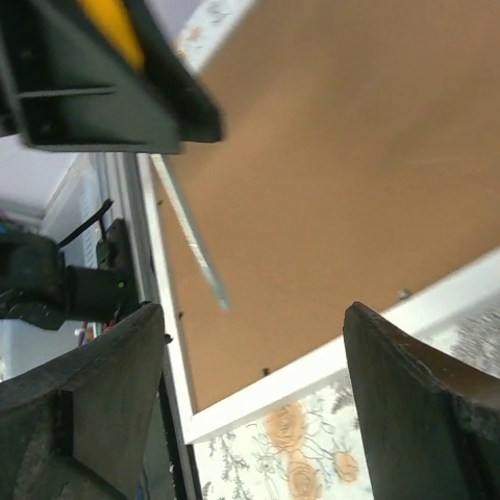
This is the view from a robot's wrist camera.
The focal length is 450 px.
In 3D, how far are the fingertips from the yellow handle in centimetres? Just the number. 12.9
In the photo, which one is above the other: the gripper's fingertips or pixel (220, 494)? the gripper's fingertips
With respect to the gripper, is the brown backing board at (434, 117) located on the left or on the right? right
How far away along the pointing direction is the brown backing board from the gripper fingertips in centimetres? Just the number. 14.4
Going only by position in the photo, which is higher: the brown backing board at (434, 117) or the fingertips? the brown backing board at (434, 117)
